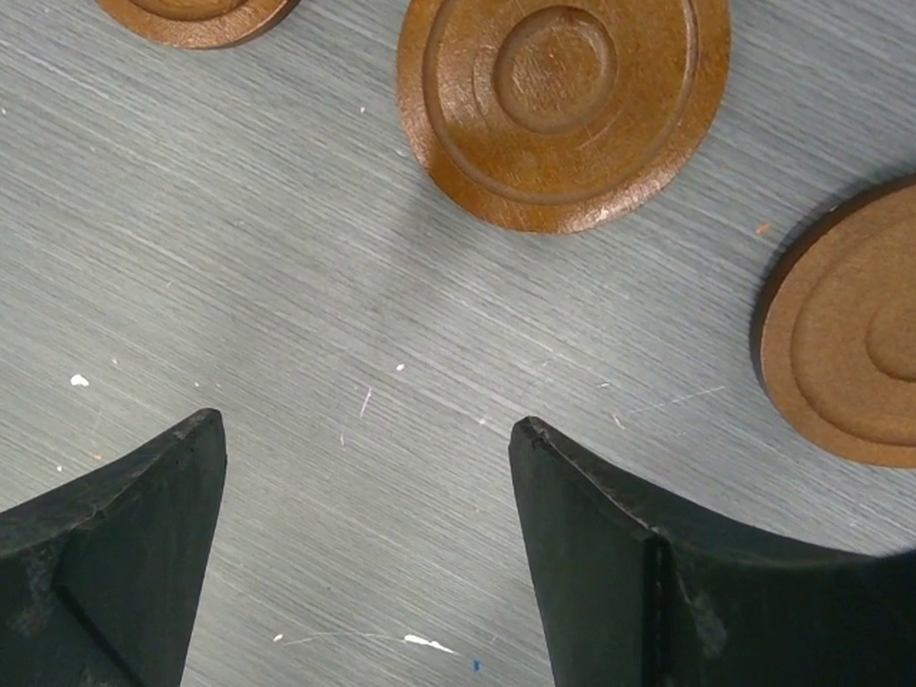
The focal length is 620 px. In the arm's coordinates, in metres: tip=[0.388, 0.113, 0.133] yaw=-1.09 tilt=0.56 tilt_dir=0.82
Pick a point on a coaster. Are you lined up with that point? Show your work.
Coaster: pixel (873, 322)
Spot straight below the gripper: (429, 296)
Error right in the image: about 0.161 m
Error up in the image: about 0.003 m
Image right, in the arm's axes = (cos(yaw), sin(yaw)) = (cos(-1.09), sin(-1.09)) = (0.462, -0.887)
Image up, in the arm's axes = (-sin(yaw), cos(yaw)) = (0.887, 0.462)
Move = error right * image right + error up * image up = 0.161 * (0.462, -0.887) + 0.003 * (0.887, 0.462) = (0.077, -0.141) m
Target = tip + move = (0.388, 0.113) + (0.077, -0.141) = (0.465, -0.028) m
Distance to move = sqrt(0.077^2 + (-0.141)^2) = 0.161 m
Lined up (within 0.02 m)? 0.161 >= 0.02, so no
